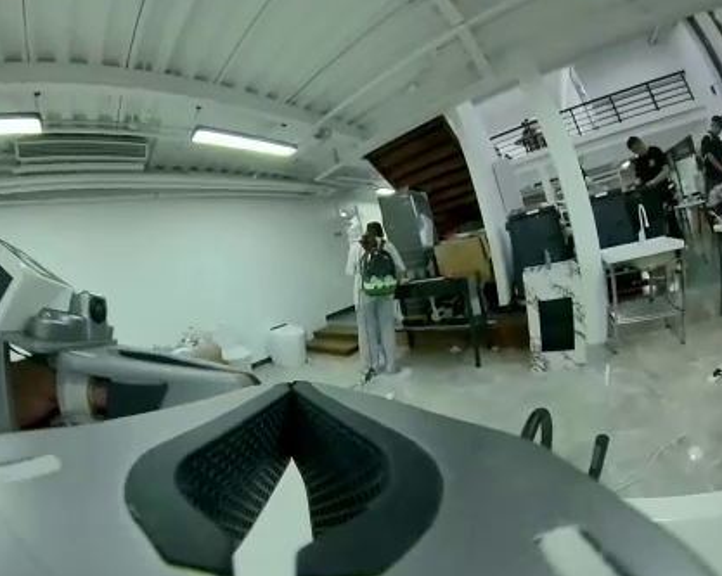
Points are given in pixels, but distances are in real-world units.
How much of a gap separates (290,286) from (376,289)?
1.935 metres

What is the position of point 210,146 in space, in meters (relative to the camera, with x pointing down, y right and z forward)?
(-1.699, -1.736, 2.479)

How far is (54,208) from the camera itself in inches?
61.11

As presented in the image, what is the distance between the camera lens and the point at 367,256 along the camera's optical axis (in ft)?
8.322

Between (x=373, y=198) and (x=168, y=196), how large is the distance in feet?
14.275

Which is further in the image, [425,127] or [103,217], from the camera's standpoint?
[425,127]

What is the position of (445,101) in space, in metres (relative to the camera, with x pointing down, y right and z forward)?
(-1.998, 1.034, 2.499)

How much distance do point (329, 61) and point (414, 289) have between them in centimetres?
230.6

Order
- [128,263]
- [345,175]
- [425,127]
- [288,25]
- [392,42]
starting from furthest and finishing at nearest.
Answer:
[345,175]
[425,127]
[128,263]
[392,42]
[288,25]

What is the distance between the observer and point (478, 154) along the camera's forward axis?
123.08 inches

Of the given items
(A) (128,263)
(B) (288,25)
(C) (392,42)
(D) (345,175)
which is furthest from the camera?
(D) (345,175)

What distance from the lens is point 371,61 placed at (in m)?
1.896

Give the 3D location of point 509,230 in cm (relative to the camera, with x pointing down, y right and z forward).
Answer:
(-59.2, 167.9, 281.8)

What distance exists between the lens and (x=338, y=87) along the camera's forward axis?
2.159 meters

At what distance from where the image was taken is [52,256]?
5.149 feet

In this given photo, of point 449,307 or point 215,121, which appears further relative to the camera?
point 449,307

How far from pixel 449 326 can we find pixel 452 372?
473mm

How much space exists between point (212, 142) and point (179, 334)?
2.272 meters

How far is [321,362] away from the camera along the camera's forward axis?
11.182 feet

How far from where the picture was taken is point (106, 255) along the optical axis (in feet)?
6.725

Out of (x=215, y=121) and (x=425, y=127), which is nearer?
(x=215, y=121)

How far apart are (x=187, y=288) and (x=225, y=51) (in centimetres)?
264.8

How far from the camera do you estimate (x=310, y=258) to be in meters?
4.401
